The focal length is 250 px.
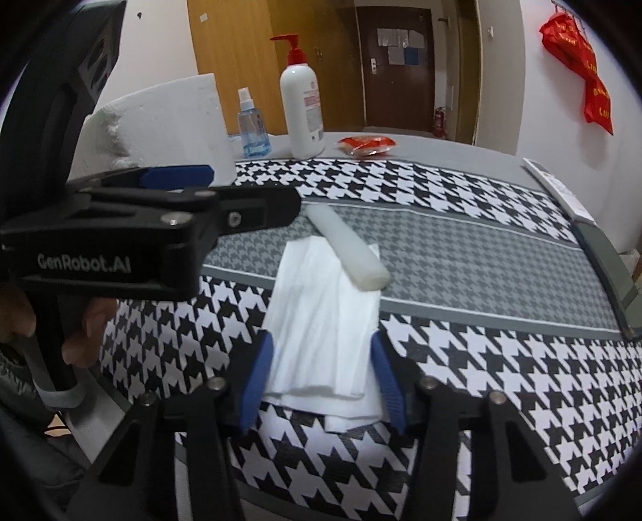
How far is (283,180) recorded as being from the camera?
0.292 meters

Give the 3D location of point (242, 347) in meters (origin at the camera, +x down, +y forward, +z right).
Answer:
(0.044, 0.136, -0.047)

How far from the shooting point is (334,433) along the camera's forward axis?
3.84 inches

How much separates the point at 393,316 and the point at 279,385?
0.249ft

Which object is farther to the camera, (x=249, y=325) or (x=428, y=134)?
(x=428, y=134)

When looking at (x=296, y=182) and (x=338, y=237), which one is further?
(x=296, y=182)

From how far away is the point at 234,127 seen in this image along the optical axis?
1352 mm

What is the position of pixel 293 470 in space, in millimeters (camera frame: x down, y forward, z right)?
(91, 86, -13)

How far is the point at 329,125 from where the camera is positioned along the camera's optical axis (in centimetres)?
189.9

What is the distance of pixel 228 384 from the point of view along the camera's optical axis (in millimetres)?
74

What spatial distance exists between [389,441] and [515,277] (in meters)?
0.150

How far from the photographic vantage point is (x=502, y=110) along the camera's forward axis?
0.886 metres

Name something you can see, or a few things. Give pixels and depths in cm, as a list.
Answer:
- houndstooth table mat (501, 360): 10.7 cm
- pale foam roll (349, 252): 16.5 cm
- folded white cloth (321, 313): 13.4 cm

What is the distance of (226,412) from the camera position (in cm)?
6.4

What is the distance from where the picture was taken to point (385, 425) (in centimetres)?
9.8

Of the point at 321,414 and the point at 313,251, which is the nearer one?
the point at 321,414

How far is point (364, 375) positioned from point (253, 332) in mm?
72

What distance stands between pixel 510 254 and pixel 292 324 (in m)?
0.184
